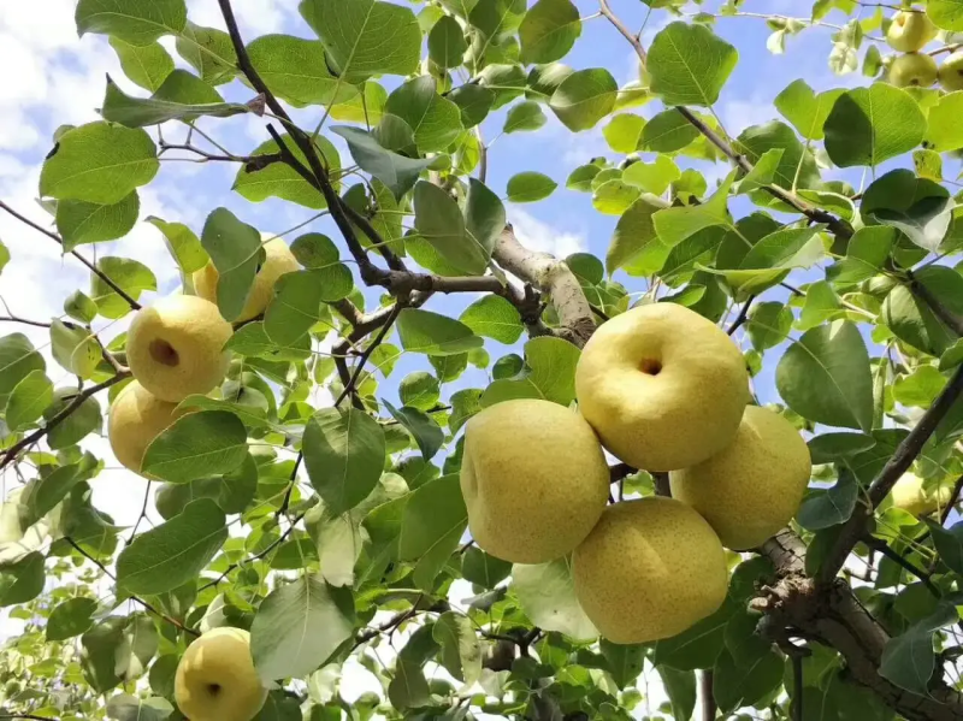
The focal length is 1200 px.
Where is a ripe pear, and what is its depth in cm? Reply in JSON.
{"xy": [662, 386], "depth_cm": 59.4}
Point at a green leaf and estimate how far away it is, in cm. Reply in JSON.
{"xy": [158, 108], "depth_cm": 59.0}
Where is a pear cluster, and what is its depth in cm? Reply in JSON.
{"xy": [651, 429], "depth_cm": 58.9}
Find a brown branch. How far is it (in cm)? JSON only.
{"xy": [131, 597], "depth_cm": 92.7}
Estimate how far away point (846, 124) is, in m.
0.69
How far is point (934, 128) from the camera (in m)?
0.71
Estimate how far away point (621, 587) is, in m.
0.59
